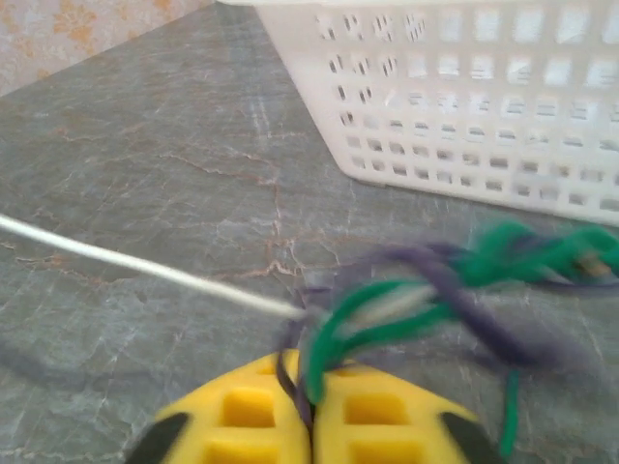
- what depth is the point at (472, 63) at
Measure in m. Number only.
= 0.113
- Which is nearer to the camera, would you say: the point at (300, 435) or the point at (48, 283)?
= point at (300, 435)
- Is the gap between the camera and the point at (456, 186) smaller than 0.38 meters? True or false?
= True
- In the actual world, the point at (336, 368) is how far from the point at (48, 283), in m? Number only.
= 0.175
